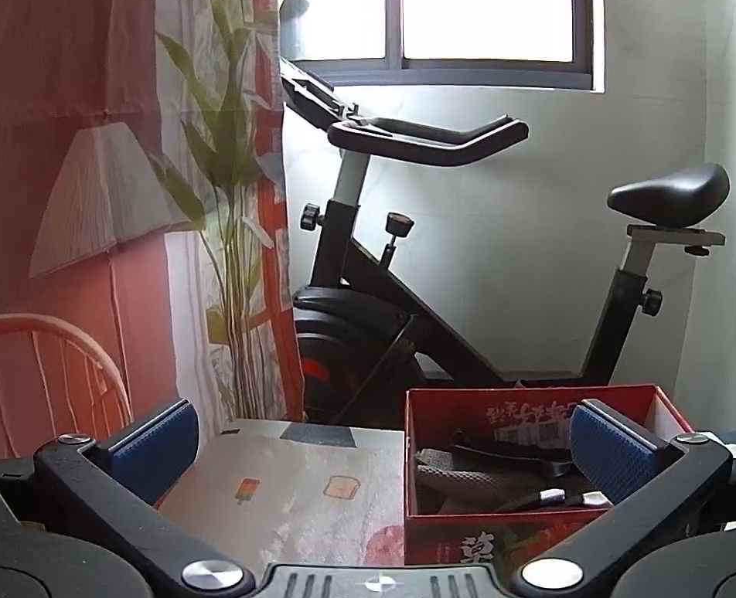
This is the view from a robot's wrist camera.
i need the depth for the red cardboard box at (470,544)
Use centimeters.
44.3 cm.
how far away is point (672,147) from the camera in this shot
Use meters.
1.179 m.
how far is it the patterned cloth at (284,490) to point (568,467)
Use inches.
13.1 in.
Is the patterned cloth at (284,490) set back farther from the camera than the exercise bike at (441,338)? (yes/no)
No.
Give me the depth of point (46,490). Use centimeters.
8.2 cm.
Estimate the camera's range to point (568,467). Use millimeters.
556 mm.
